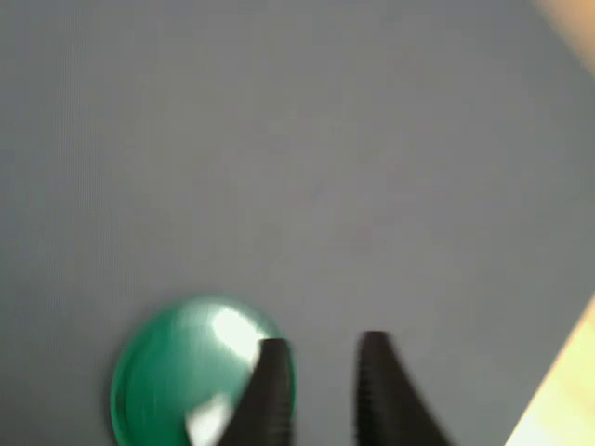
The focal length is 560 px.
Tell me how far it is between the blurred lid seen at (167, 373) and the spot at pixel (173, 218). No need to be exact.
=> ~73 mm.
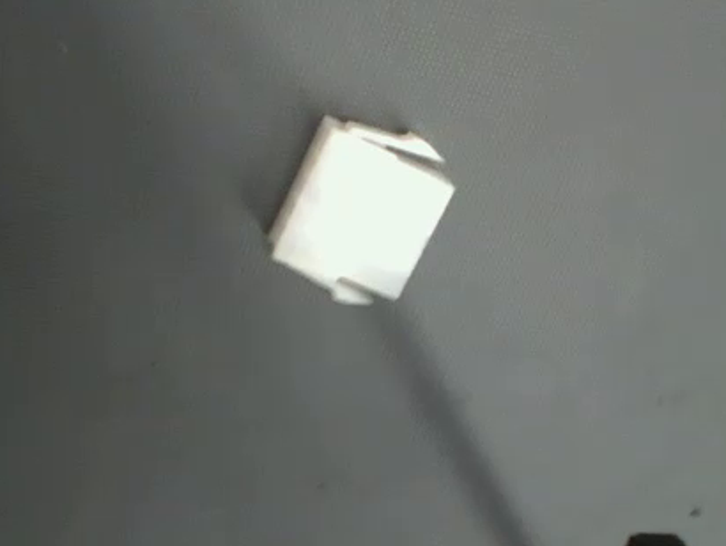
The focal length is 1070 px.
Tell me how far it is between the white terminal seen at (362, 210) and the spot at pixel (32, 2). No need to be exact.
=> ~63 mm.
